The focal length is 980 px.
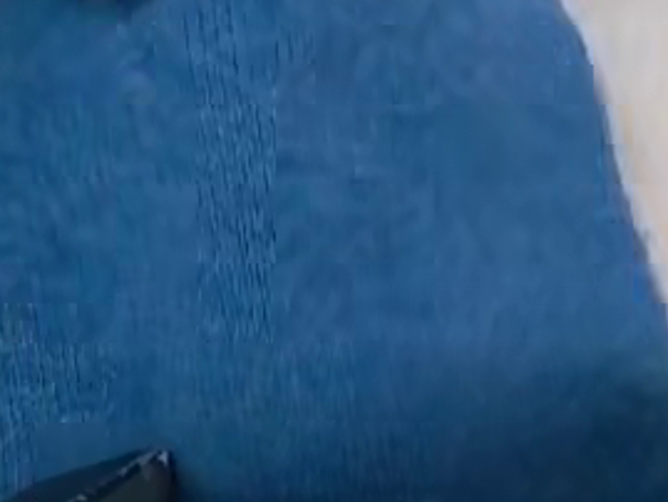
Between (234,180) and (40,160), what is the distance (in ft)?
0.070

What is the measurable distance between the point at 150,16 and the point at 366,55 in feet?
0.081

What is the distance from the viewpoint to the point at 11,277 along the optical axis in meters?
0.107

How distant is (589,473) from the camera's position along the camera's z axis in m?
0.094

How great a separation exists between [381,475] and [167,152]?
0.042 metres

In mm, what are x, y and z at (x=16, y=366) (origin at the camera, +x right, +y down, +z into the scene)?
(-32, 12, 102)

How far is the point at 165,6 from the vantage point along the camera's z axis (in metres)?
0.117

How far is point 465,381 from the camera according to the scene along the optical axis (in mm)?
97

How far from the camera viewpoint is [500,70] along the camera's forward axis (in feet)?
0.387

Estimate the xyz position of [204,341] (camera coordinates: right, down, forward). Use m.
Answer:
(-0.013, 0.009, 0.101)

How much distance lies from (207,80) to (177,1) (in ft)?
0.035

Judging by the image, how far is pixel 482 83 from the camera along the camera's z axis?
0.116 meters

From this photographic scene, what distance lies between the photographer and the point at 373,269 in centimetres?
10.4

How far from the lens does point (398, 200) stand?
108 millimetres

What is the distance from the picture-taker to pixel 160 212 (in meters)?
0.107

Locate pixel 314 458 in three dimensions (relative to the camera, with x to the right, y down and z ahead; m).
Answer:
(-0.002, 0.020, 0.095)
